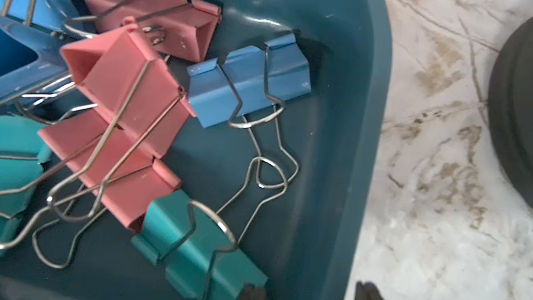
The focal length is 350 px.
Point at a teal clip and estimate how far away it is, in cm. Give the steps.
Pixel: (197, 256)
Opposite edges: (169, 282), (221, 231)
Apparent size = √((221 - 169)² + (282 - 231)²) = 73 px
Real size ≈ 2.7 cm
Distance = focal length × real size / apparent size = 350 × 2.7 / 73 = 12.9 cm
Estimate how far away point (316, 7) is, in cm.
13.9
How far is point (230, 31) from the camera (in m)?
0.163
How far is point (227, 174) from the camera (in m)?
0.152
